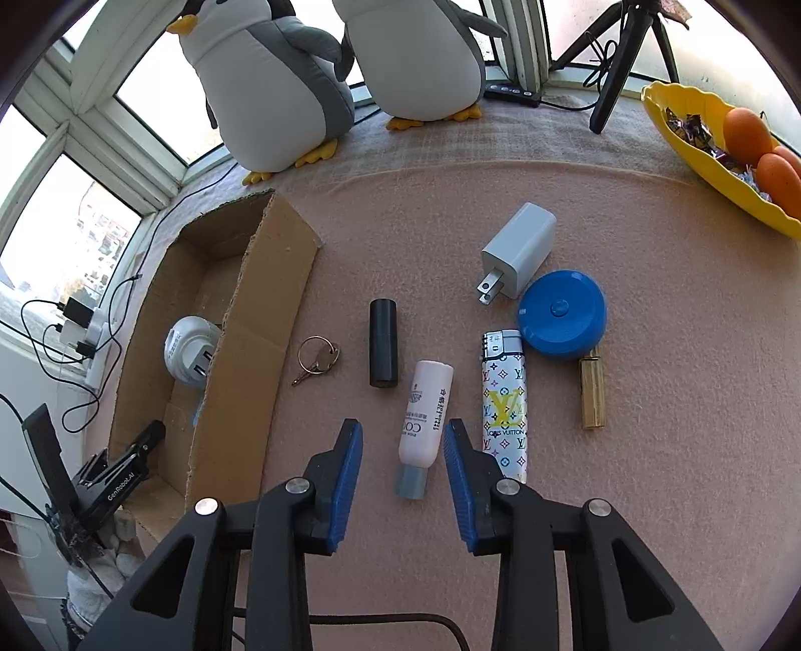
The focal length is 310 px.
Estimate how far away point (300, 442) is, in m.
0.19
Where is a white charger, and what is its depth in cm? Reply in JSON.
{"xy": [513, 256], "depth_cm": 14.5}
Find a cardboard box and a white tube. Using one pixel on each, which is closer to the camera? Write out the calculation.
Cardboard box: pixel (260, 238), depth ≈ 17.1 cm
White tube: pixel (424, 423), depth ≈ 14.9 cm
Compare the depths: 14.9 < 17.1
Closer: white tube
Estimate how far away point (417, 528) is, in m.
0.15
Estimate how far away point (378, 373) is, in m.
0.17
